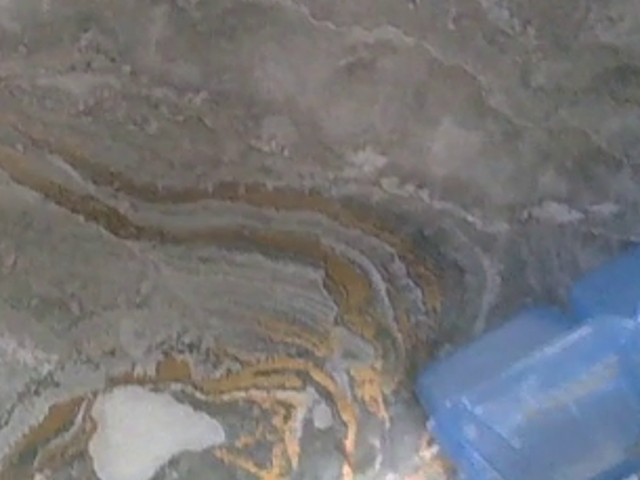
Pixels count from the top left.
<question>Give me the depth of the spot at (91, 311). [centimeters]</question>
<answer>Approx. 13.1 centimeters</answer>
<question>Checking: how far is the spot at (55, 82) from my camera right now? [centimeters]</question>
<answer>Approx. 12.2 centimeters</answer>
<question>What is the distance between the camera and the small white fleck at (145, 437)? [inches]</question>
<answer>Approx. 5.4 inches</answer>
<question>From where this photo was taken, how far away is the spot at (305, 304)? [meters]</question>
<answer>Approx. 0.137 meters</answer>
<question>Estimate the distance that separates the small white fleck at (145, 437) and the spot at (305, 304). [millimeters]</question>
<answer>Approx. 34 millimeters</answer>
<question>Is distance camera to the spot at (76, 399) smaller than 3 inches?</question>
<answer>No</answer>
